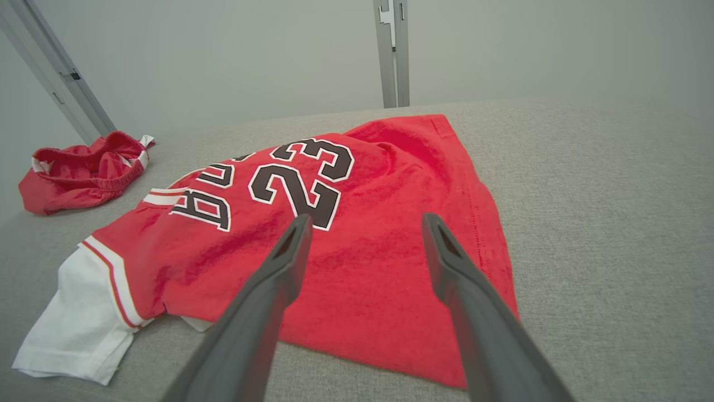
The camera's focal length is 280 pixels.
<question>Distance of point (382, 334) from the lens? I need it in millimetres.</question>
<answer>188 mm</answer>
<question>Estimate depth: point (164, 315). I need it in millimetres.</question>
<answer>228 mm</answer>
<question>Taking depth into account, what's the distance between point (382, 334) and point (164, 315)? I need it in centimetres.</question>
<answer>18.4 cm</answer>
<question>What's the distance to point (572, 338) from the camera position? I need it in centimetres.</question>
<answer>17.1 cm</answer>
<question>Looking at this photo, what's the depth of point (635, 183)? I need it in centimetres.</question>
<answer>25.1 cm</answer>
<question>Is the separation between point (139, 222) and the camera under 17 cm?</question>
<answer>no</answer>
